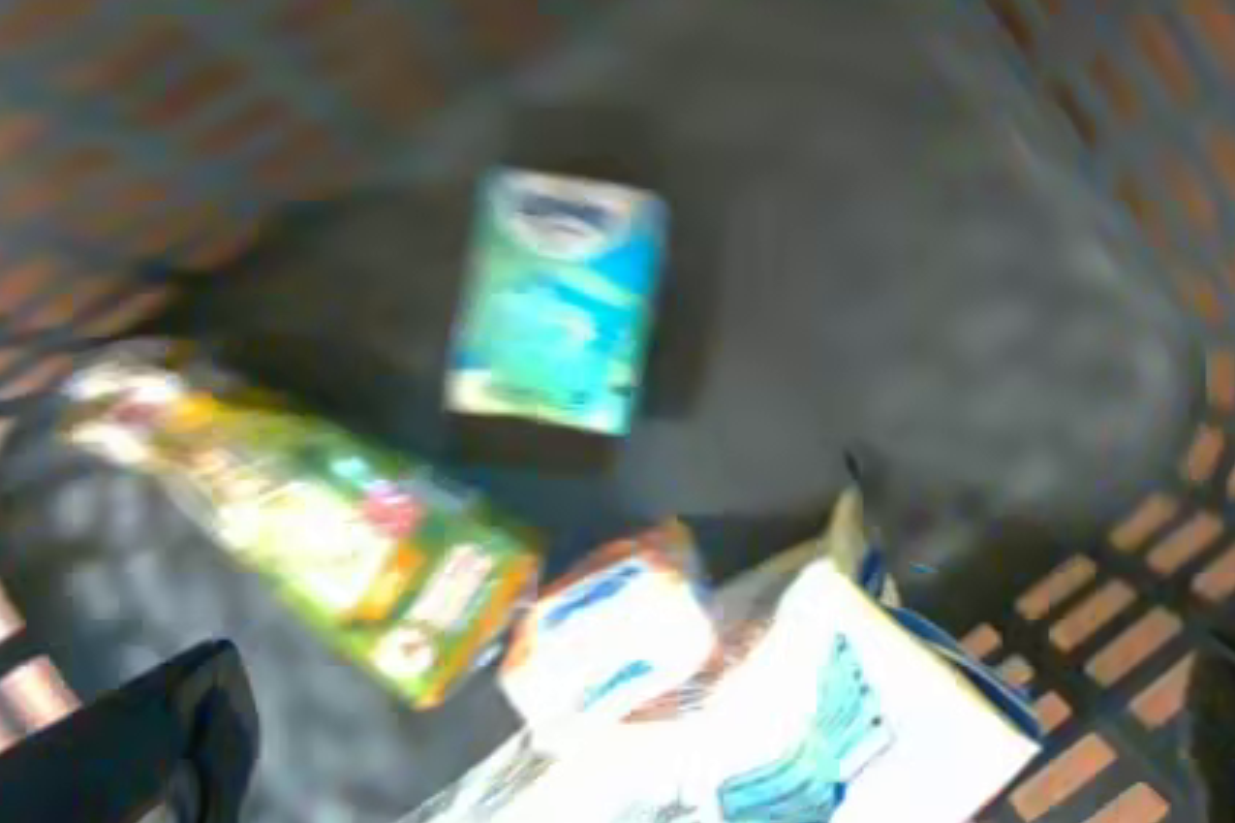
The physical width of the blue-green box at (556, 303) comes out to 2.6 inches.
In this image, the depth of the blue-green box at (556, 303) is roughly 12.4 inches.
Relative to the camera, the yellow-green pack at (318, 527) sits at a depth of 11.4 inches.
